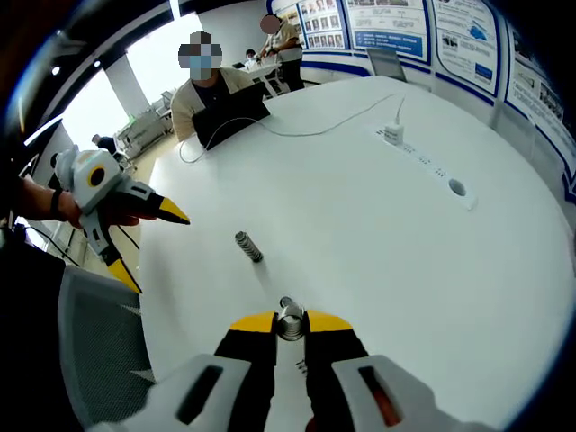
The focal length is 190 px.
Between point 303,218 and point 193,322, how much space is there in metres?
0.215

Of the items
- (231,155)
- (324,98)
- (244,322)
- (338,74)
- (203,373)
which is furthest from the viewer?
(338,74)

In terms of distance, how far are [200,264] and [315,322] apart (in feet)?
0.739

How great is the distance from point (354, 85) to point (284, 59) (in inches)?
67.52

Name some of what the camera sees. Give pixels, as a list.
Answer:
- spring (290, 321)

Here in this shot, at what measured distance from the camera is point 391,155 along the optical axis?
313mm

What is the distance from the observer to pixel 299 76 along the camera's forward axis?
1.929 m

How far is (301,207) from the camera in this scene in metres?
0.280

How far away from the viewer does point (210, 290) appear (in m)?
0.229

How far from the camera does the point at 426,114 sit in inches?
15.87

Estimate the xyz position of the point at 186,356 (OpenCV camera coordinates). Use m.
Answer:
(-0.139, 0.176, 0.175)

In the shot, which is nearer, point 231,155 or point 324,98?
point 231,155

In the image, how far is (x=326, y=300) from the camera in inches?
7.76

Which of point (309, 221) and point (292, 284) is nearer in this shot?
point (292, 284)

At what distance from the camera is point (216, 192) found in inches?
13.59

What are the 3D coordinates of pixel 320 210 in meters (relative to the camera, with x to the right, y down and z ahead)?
(0.042, -0.019, 0.270)

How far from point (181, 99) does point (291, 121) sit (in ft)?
1.747

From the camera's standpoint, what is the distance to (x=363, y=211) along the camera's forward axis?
10.03 inches
